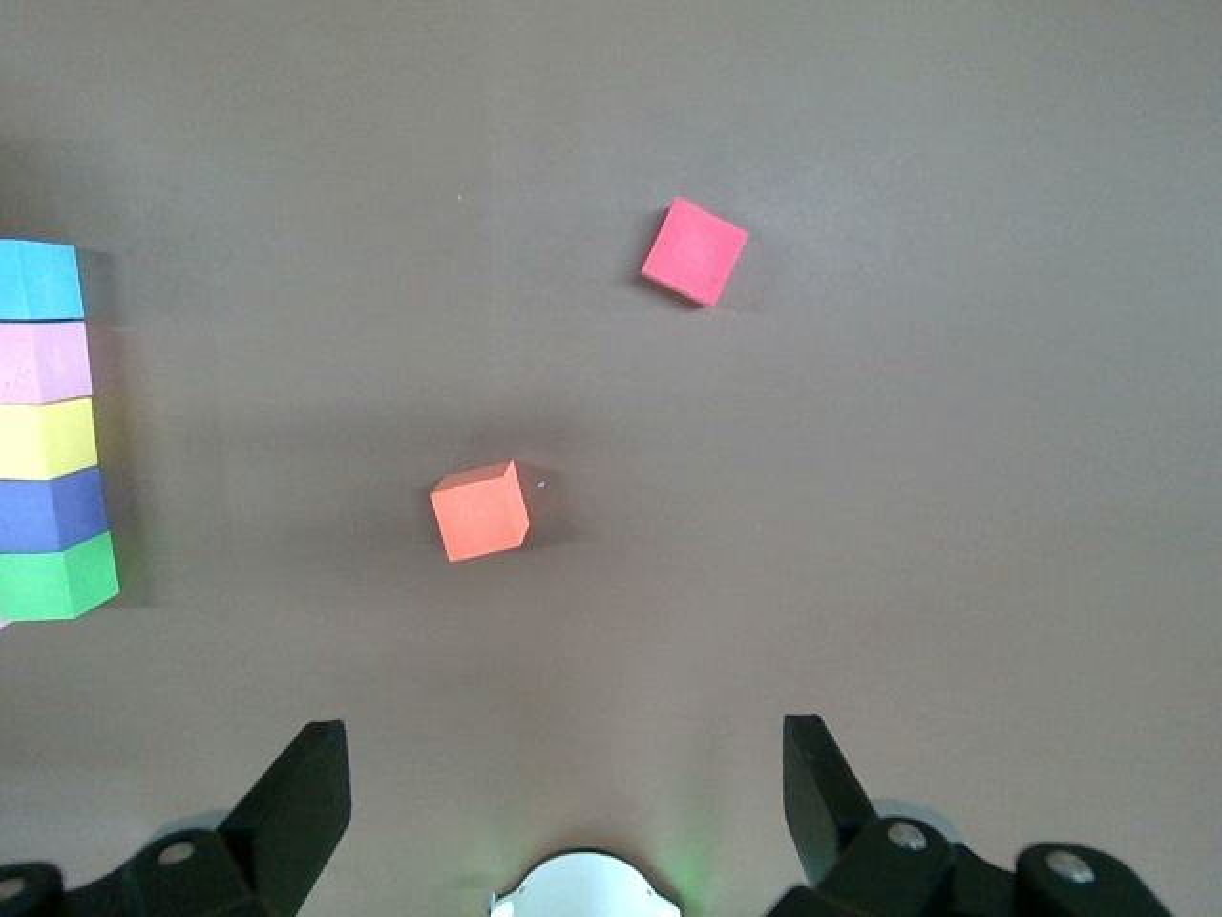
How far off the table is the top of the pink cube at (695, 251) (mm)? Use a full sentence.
Measured up from the table, the highest point of the pink cube at (695, 251) is at 57 mm.
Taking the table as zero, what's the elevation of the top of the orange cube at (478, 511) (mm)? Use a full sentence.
Measured up from the table, the highest point of the orange cube at (478, 511) is at 60 mm.
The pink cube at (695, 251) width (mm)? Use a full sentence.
Measured across, the pink cube at (695, 251) comes to 60 mm.
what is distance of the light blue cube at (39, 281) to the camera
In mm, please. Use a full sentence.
Relative to the camera, the light blue cube at (39, 281) sits at a depth of 573 mm.
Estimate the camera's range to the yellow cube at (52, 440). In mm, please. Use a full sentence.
The picture puts the yellow cube at (52, 440) at a depth of 589 mm.
